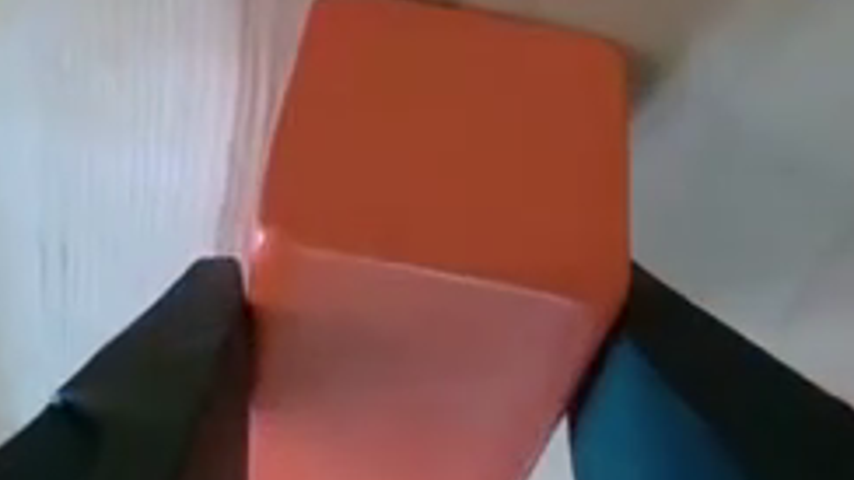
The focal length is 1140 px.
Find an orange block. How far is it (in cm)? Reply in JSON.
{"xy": [442, 250], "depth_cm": 8.7}
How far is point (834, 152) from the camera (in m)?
0.105
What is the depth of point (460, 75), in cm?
9.8
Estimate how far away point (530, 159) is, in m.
0.093
